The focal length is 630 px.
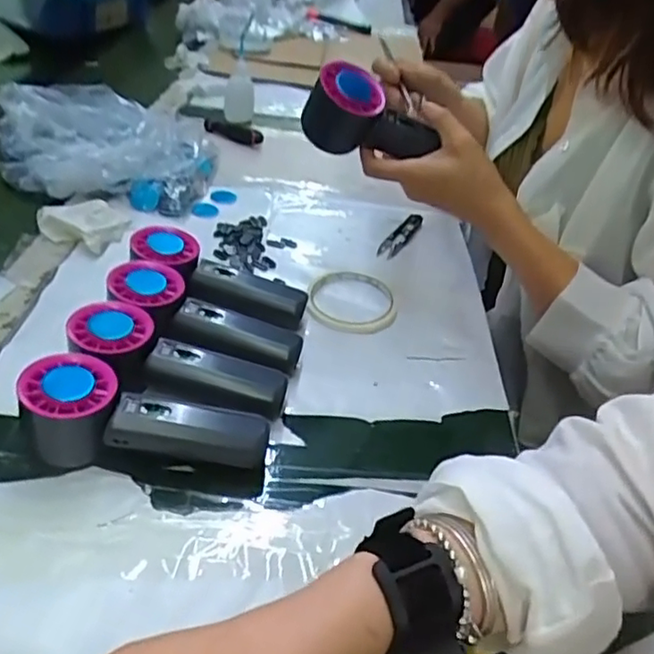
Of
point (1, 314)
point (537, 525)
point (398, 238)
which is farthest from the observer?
point (398, 238)

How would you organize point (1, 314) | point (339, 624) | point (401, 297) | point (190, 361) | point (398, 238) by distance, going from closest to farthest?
point (339, 624)
point (190, 361)
point (1, 314)
point (401, 297)
point (398, 238)

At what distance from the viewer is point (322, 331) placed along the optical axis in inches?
21.74

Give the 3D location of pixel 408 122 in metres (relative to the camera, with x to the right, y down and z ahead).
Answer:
(0.068, -0.170, 0.531)

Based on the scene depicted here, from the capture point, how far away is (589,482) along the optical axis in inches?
12.00

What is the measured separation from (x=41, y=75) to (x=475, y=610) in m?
1.120

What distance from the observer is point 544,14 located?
694mm

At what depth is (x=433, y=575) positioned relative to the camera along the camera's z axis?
0.272m

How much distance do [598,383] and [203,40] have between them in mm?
1060

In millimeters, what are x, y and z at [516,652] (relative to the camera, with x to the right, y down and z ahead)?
(90, 154, 294)

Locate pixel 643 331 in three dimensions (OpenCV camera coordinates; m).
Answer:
(0.240, 0.004, 0.476)

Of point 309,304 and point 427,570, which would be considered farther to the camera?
point 309,304

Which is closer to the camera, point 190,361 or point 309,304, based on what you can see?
point 190,361

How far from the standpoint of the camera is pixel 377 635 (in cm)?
25.5

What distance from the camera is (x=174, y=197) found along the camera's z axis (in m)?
0.693

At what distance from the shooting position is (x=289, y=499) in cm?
40.9

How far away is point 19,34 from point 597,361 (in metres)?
1.042

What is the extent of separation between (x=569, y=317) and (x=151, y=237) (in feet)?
1.143

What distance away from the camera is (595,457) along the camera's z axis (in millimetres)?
311

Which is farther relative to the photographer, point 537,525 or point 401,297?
point 401,297

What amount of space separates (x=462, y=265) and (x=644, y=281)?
209mm

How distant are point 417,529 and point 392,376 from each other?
0.779 ft

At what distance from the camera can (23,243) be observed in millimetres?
608
